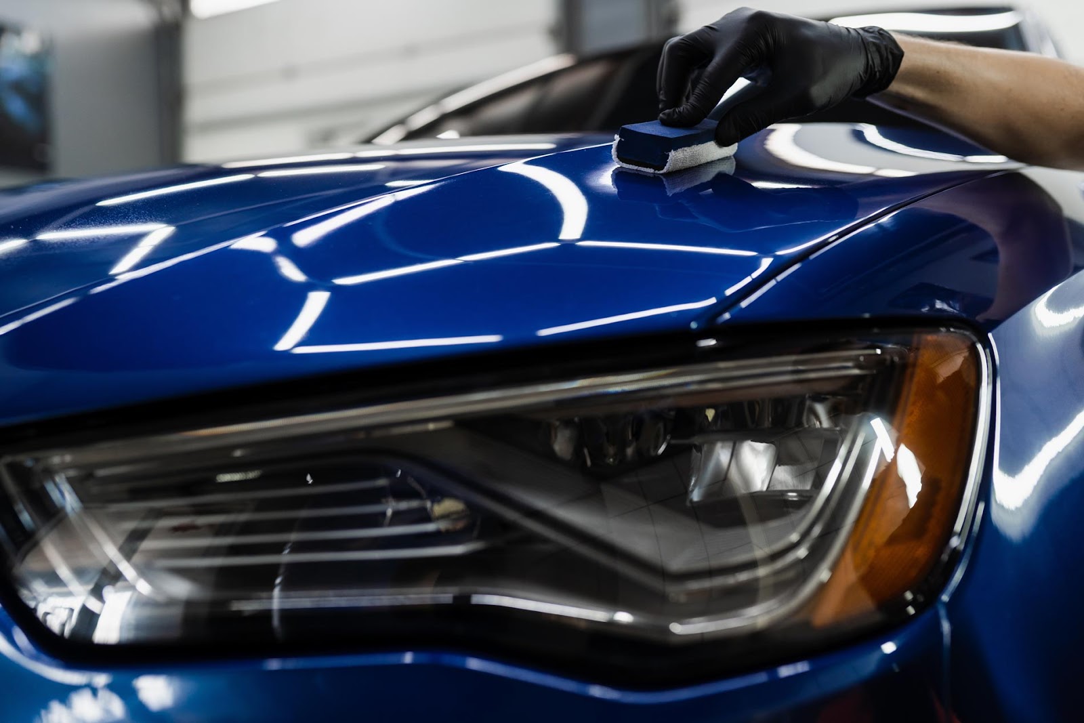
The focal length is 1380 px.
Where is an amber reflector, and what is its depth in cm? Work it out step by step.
Location: (912, 484)
Opposite edges: (851, 618), (966, 338)
Size in the image = √((966 − 851)² + (618 − 338)²) = 303 px
Physical size ≈ 15.7 cm
Distance = focal length × physical size / size in the image = 1380 × 15.7 / 303 = 71.5 cm
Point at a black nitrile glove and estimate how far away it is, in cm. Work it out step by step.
Location: (788, 62)
Opposite edges: (658, 83), (901, 53)
Size in the image = √((901 − 658)² + (83 − 53)²) = 245 px
Physical size ≈ 18.5 cm
Distance = focal length × physical size / size in the image = 1380 × 18.5 / 245 = 104.2 cm
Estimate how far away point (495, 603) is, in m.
0.700
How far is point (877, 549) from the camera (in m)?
0.711
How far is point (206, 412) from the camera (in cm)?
71.5
